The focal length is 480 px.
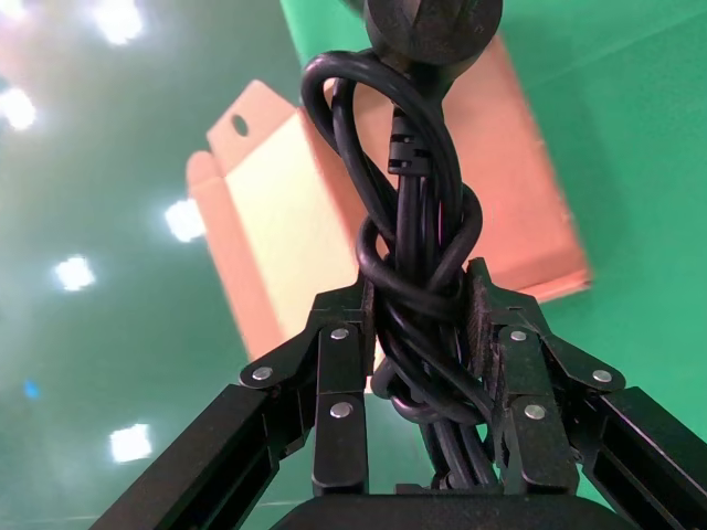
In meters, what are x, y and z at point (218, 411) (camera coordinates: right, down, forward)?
(-0.027, 0.030, 0.101)

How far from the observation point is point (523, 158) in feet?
1.307

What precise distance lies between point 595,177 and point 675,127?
6.6 cm

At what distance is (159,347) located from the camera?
647 millimetres

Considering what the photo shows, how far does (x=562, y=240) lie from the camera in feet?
1.292

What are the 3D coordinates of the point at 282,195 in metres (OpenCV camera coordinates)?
(-0.074, -0.073, 0.516)

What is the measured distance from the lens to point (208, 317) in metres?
0.598

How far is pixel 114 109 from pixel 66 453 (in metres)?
0.545

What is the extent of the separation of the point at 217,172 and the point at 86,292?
0.293 metres

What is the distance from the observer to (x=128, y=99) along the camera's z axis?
595mm

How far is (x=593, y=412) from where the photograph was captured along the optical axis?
0.340ft

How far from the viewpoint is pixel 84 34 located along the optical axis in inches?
24.05

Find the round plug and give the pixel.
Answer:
(433, 28)

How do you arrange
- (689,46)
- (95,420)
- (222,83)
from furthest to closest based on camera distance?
(95,420), (222,83), (689,46)

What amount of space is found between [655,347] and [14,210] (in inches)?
32.72

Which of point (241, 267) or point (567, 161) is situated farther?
point (241, 267)

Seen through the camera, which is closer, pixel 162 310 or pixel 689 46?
pixel 689 46

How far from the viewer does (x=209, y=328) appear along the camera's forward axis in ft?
1.970
